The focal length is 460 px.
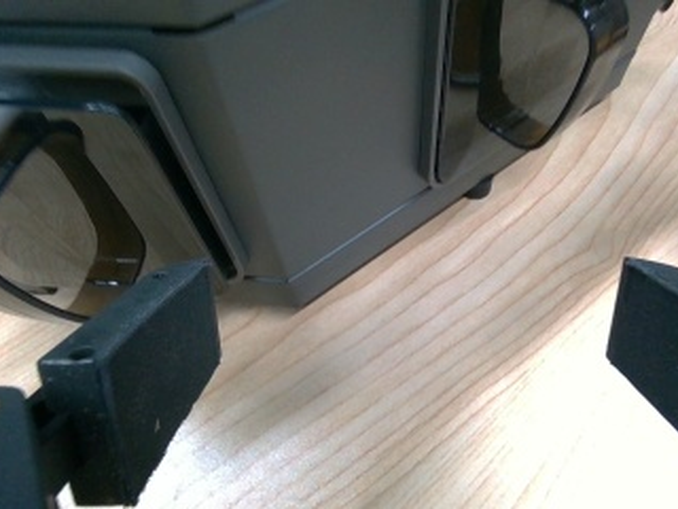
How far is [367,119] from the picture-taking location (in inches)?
4.45

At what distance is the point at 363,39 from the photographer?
0.096 meters

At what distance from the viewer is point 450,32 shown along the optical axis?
106 mm

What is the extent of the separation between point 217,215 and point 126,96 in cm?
3.0

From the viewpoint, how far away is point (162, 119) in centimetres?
8.1

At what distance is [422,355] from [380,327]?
1.6 centimetres

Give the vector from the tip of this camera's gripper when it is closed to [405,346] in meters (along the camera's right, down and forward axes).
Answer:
(0.005, 0.021, 0.031)

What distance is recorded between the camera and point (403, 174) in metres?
0.138

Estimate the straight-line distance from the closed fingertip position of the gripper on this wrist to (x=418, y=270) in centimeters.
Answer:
4.9

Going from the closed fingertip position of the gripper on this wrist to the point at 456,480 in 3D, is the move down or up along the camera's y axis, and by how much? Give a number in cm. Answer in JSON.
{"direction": "down", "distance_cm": 5.2}

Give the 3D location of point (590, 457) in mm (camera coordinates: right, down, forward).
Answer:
(67, 54, 119)

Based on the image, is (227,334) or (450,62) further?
(227,334)

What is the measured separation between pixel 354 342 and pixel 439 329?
0.027 metres

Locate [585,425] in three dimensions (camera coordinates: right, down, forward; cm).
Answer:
(6.9, 4.8, 12.3)

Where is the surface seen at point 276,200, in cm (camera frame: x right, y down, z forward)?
(-1.5, -1.3, 11.1)

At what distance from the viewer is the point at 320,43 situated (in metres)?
0.091

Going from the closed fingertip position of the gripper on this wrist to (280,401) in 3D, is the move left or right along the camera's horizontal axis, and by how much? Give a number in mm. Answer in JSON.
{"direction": "left", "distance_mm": 34}

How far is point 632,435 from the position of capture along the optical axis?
120 millimetres

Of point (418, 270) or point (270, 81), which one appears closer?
point (270, 81)

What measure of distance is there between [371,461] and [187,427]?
55 millimetres

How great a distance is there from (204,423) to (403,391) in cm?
5.9

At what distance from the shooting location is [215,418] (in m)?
0.138

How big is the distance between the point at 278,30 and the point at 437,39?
0.135 feet

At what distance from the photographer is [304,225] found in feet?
0.406
